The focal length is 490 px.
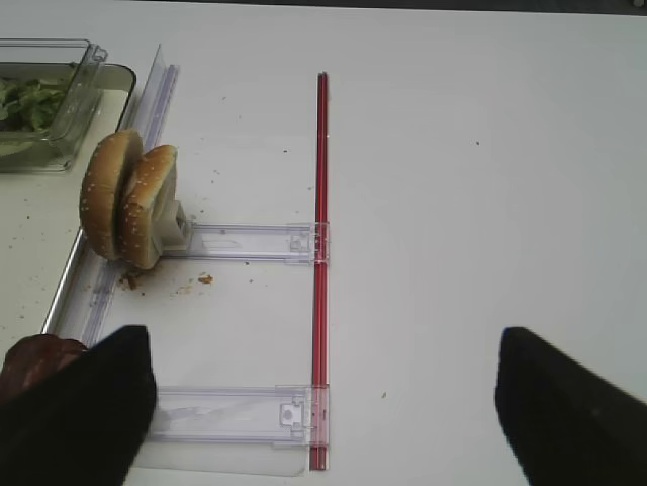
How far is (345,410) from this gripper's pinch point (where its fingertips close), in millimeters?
230

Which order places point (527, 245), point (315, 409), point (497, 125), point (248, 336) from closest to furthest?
point (315, 409) < point (248, 336) < point (527, 245) < point (497, 125)

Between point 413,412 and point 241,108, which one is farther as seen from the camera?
point 241,108

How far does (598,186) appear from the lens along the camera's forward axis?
1.499 ft

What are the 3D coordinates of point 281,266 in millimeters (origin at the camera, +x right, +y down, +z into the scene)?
(-36, 31, 395)

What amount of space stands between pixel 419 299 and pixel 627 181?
0.797ft

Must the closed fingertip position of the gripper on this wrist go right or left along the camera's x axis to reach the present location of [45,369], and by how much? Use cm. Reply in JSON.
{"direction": "left", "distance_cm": 15.6}

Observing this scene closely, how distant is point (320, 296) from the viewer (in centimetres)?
38.1

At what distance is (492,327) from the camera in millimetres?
370

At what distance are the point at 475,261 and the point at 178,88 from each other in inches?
13.71

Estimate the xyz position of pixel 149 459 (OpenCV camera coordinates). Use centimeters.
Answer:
(-11.0, 14.4, 31.0)

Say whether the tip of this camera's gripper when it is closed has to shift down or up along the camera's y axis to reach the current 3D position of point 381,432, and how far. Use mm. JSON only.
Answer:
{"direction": "down", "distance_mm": 101}

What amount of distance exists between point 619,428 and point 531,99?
20.19 inches

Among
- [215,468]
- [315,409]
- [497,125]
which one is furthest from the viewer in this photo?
[497,125]

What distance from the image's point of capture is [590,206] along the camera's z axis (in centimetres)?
44.3

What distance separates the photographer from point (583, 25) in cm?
61.6

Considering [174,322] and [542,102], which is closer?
[174,322]

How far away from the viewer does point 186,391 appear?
33.5 centimetres

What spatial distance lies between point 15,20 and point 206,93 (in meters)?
0.27

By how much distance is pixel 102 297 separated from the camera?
1.232 ft

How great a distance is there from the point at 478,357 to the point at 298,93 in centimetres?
32.1

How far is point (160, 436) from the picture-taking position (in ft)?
1.04

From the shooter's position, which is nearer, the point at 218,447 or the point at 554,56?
the point at 218,447

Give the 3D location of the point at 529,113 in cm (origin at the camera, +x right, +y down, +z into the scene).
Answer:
(21.0, -11.8, 51.5)

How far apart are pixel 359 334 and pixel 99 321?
19.0cm

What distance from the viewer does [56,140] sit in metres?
0.43

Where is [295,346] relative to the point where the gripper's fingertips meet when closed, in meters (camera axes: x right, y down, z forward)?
(-0.022, 0.053, 0.237)
